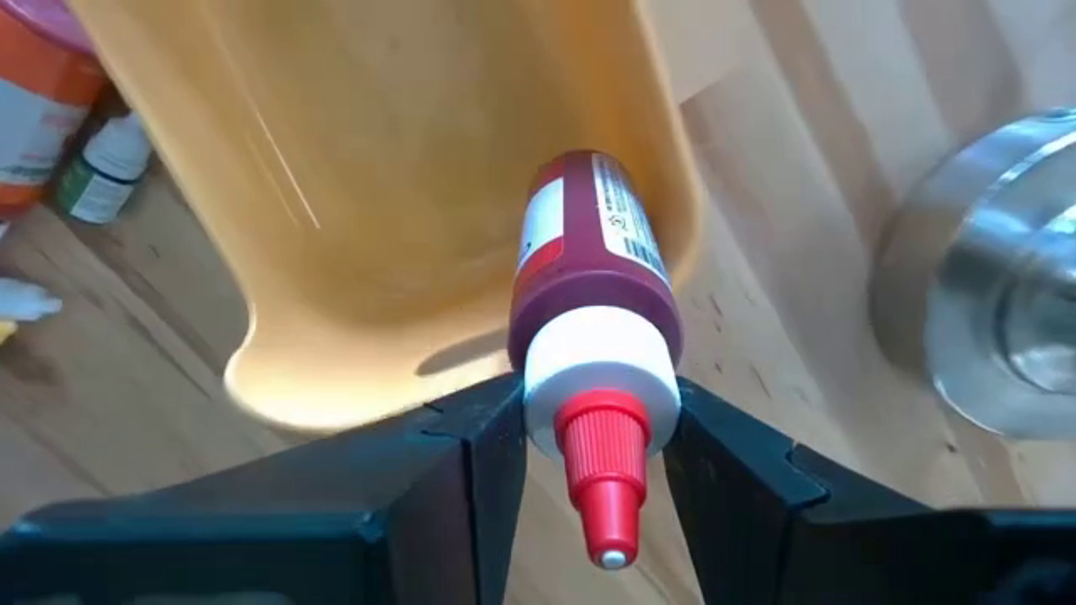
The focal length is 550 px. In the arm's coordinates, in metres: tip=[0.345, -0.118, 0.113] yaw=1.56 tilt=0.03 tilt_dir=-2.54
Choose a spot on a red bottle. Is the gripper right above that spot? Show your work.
Red bottle: at (596, 338)
Spot straight below the gripper: (599, 396)
Gap right in the picture ~ -0.002 m
Gap up in the picture ~ 0.018 m
Picture right, in the arm's axes = (cos(yaw), sin(yaw)) = (cos(1.56), sin(1.56)) = (0.011, 1.000)
Picture up, in the arm's axes = (-sin(yaw), cos(yaw)) = (-1.000, 0.011)
Move = gap right * picture right + gap up * picture up = -0.002 * (0.011, 1.000) + 0.018 * (-1.000, 0.011) = (-0.018, -0.002) m
New position = tip + move = (0.345, -0.118) + (-0.018, -0.002) = (0.327, -0.120) m
Length of the move = sqrt((-0.018)**2 + (-0.002)**2) = 0.018 m
Lined up (within 0.02 m)? 0.018 < 0.02, so yes
